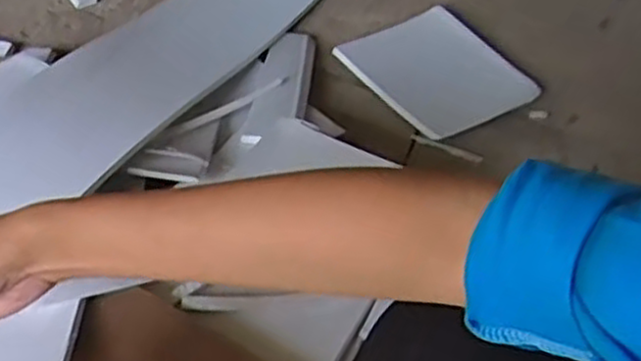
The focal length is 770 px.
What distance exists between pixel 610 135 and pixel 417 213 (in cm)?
89.4

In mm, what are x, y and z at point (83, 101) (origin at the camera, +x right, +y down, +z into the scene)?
(-332, -110, 1058)

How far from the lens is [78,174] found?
1.083 meters

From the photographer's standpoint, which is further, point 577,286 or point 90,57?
point 90,57

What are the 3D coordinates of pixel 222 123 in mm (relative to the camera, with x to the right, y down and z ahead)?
(-130, -77, 1018)

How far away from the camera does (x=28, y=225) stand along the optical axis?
14.67 inches

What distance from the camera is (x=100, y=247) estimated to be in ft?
1.232

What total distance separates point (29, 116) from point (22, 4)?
0.870 ft

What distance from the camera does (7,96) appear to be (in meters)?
0.995

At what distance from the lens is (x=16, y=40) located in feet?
3.710

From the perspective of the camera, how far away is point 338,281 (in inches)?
14.87

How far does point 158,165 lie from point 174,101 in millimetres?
313

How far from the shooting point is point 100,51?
3.492ft

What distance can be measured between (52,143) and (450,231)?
0.819 m

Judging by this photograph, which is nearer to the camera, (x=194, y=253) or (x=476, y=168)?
(x=194, y=253)

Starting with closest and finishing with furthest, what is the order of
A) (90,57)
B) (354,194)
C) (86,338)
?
(354,194)
(86,338)
(90,57)

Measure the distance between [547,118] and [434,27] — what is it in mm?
214

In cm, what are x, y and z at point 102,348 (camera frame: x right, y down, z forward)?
(-19.5, 15.0, 68.7)

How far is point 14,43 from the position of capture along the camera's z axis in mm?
1106

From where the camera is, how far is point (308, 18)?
1233mm

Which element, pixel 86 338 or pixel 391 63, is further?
pixel 391 63

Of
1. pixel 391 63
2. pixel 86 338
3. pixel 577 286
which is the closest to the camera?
pixel 577 286

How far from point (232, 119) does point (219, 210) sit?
0.664 meters
